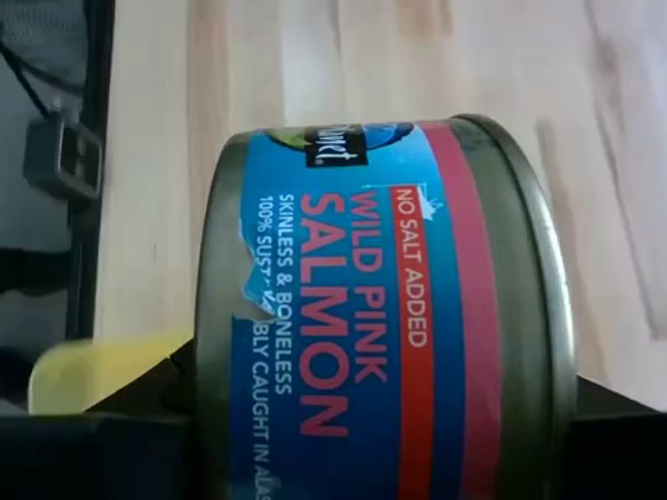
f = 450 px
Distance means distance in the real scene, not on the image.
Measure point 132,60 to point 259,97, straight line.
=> In the real scene, point 132,60 and point 259,97 are separated by 113 millimeters, point to point.
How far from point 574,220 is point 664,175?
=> The actual distance between point 664,175 and point 574,220 is close to 69 millimeters.
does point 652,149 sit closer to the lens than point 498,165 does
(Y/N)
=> N
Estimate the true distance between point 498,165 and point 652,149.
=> As the crow flies, point 498,165 to point 652,149 is 325 millimeters.
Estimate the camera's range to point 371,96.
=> The camera is separated from point 371,96 by 341 millimeters.
